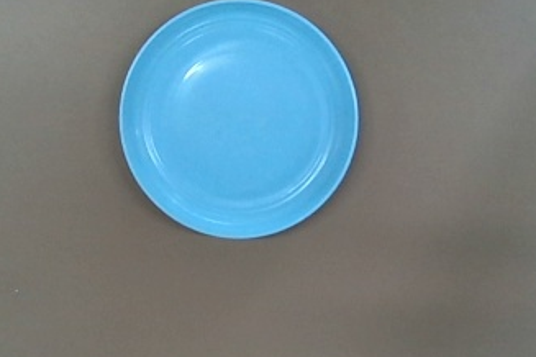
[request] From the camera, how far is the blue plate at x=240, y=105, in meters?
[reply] 0.544 m
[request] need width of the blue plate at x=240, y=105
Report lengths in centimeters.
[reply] 20.0 cm
